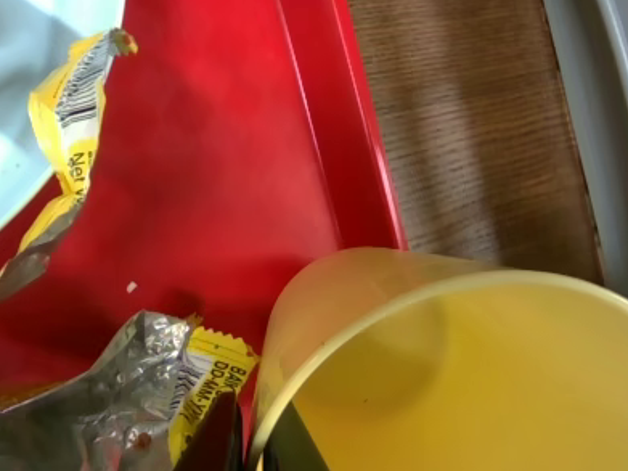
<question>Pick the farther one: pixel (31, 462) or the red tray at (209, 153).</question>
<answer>red tray at (209, 153)</answer>
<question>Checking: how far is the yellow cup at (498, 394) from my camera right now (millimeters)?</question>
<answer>132</answer>
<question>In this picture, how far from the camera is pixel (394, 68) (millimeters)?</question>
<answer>192</answer>
